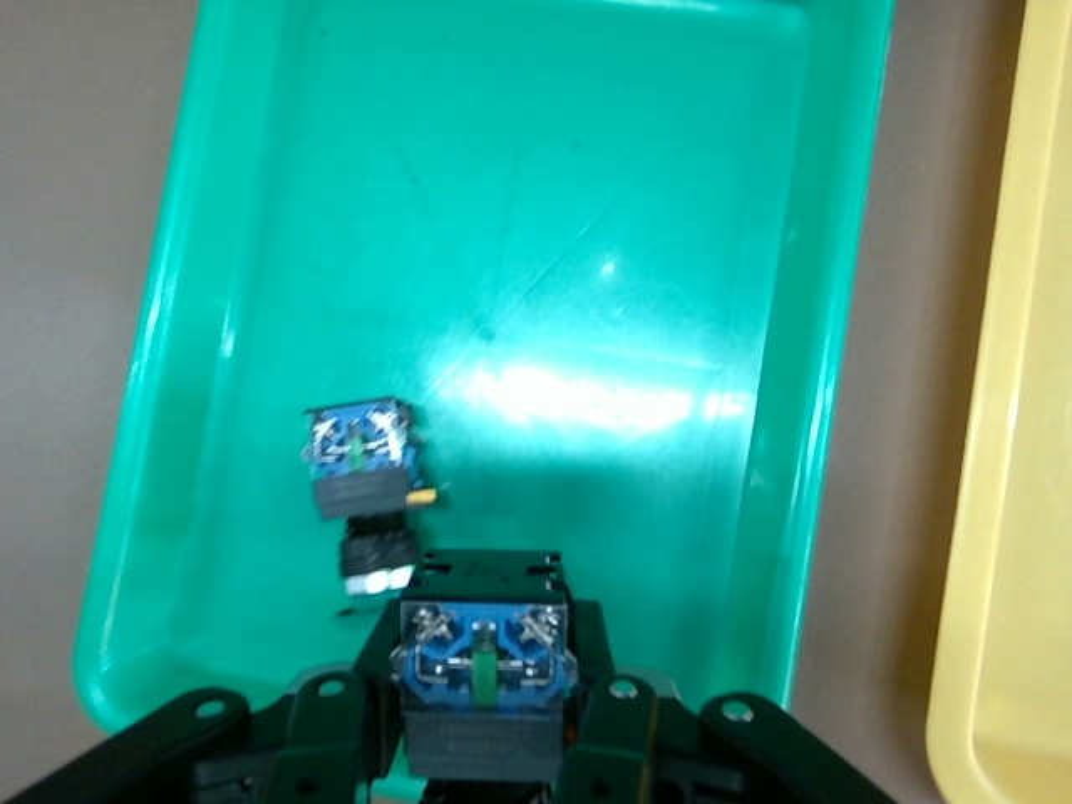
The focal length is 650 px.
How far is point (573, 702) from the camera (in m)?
0.127
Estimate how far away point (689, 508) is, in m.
0.244
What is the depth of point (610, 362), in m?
0.250
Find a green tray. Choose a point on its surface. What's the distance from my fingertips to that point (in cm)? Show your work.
Where the fingertips would meet: pixel (497, 640), depth ≈ 16.4 cm
Green tray: pixel (560, 225), depth ≈ 25.4 cm
Ahead = object depth - fingertip depth = 25.4 - 16.4 = 9.0 cm
Right of the fingertips ≈ 1.9 cm
Down from the fingertips ≈ -13.0 cm
Distance = √(ahead² + right² + down²) = √(9.0² + 1.9² + (-13.0)²) = 15.9 cm
